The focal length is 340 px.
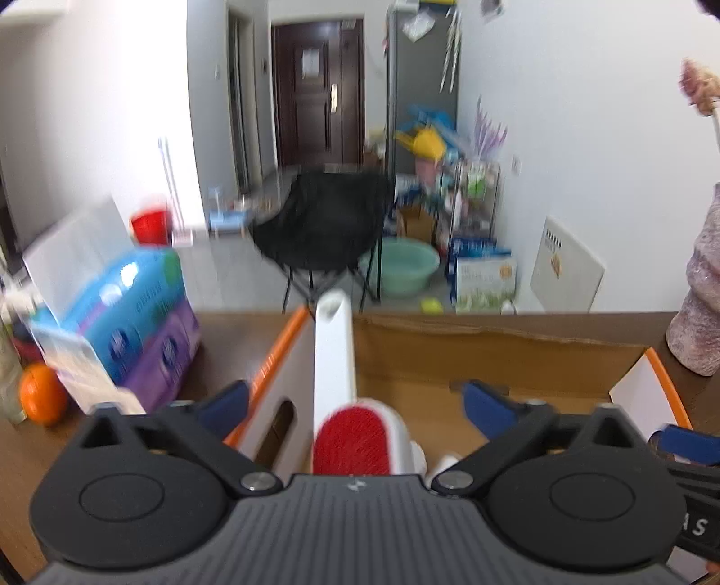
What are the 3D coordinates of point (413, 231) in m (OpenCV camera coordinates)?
(0.339, -0.426, 2.038)

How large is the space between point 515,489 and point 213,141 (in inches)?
118.95

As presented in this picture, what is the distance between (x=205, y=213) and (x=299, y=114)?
2.308 m

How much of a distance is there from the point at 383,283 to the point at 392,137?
4.860ft

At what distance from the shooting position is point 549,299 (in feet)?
3.862

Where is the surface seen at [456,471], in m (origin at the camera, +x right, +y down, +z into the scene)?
(0.021, 0.036, 0.062)

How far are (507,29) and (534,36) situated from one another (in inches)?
13.50

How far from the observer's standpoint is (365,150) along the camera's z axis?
402.9 cm

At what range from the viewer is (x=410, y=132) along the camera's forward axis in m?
2.341

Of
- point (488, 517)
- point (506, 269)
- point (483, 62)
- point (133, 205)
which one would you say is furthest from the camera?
point (133, 205)

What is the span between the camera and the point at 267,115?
145.18 inches

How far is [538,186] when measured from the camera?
1.246m

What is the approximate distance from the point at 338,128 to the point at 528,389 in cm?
441.7

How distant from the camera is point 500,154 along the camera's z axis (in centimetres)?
162.0

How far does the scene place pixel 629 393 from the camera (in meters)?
0.234

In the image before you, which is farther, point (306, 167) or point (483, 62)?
point (306, 167)

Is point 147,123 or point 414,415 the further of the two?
point 147,123

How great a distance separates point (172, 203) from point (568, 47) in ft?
8.969

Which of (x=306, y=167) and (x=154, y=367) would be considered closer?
(x=154, y=367)

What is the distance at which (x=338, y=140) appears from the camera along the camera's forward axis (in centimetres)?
410.7

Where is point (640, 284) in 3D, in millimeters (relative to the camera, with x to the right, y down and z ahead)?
(763, -41, 672)

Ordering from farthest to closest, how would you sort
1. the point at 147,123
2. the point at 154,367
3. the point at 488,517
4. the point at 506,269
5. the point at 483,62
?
the point at 147,123, the point at 483,62, the point at 506,269, the point at 154,367, the point at 488,517

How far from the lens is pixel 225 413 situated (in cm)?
11.1
